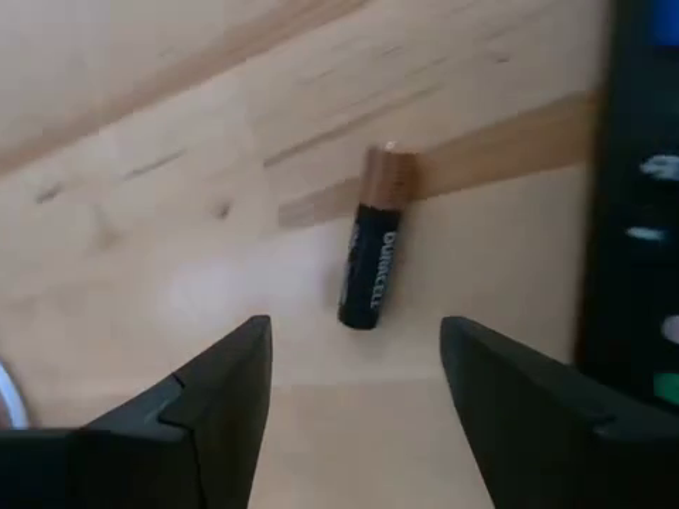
Q1. In this picture, how far from the camera is pixel (167, 306), in inches? Round it.
A1. Approximately 5 in.

Q2. How far is pixel (659, 283) from where the picture was taken, in inches? Round it.
A2. Approximately 3 in.

Q3. Depth reading at pixel (413, 23), in inches? Round it.
A3. Approximately 4 in.

